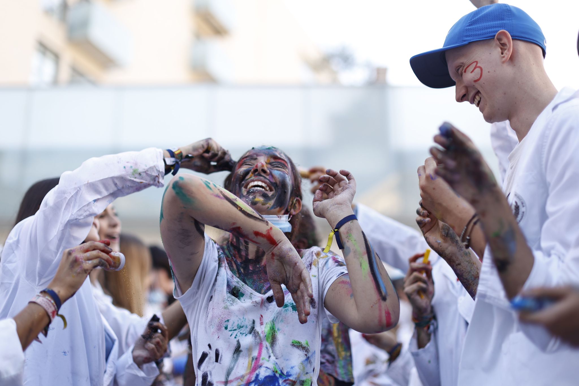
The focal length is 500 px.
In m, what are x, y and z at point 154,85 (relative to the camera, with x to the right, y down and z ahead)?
(-1.80, -1.44, 6.64)

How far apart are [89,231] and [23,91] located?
514 cm

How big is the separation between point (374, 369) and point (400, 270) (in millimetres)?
986

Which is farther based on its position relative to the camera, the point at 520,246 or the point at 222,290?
the point at 222,290

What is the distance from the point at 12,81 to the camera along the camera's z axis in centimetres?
939

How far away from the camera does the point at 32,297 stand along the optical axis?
2.00 meters

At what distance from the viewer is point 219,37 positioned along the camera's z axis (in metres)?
17.3

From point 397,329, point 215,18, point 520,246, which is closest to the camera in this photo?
point 520,246

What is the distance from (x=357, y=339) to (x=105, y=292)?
2075 mm

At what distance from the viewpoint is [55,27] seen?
1099 centimetres

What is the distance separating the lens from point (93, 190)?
2.14 meters

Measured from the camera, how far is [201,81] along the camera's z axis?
1619 cm

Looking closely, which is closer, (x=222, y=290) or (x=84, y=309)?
(x=222, y=290)

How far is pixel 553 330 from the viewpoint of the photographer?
1126 mm

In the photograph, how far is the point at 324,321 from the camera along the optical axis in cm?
272

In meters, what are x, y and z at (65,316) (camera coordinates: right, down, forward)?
(-0.99, 0.54, 2.19)

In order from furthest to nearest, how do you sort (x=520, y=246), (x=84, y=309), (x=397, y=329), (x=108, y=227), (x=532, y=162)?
(x=397, y=329) → (x=108, y=227) → (x=84, y=309) → (x=532, y=162) → (x=520, y=246)

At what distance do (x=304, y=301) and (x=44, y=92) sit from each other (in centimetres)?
606

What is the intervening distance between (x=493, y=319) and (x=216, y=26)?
1670 centimetres

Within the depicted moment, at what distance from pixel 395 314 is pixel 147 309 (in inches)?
84.1

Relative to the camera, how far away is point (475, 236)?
4.97 feet

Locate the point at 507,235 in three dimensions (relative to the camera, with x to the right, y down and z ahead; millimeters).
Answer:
(577, 112, 1316)

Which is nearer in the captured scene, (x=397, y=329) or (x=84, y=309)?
(x=84, y=309)
